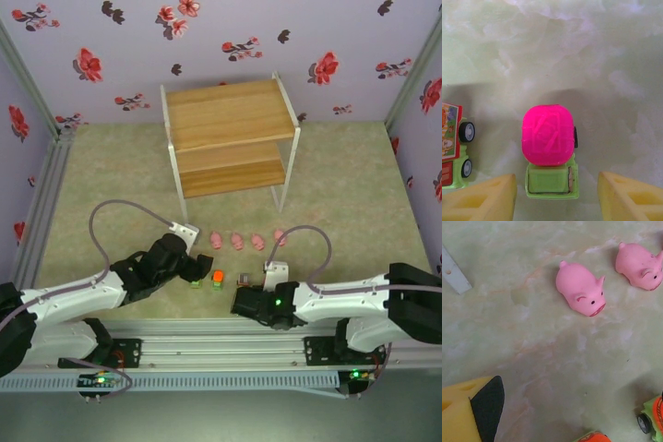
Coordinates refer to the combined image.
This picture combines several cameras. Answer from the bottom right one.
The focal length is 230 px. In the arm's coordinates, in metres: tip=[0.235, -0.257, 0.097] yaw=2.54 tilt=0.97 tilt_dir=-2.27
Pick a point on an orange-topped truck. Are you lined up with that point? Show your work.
Orange-topped truck: at (651, 421)
Where the gripper would land if lowered straight down: (568, 390)
Gap right in the picture ≈ 0.056 m
Gap up in the picture ≈ -0.020 m
Picture right, in the arm's axes = (cos(yaw), sin(yaw)) = (cos(2.54), sin(2.54)) = (-0.824, 0.566)
Picture up, in the arm's axes = (-sin(yaw), cos(yaw)) = (-0.566, -0.824)
Move = gap right × picture right + gap up × picture up = 0.056 × (-0.824, 0.566) + (-0.020) × (-0.566, -0.824) = (-0.035, 0.048) m
New position = tip + move = (0.235, -0.257) + (-0.035, 0.048) = (0.200, -0.209) m
Distance to move = √((-0.035)² + 0.048²) = 0.059 m
Lined up (within 0.02 m)? 0.059 ≥ 0.02, so no
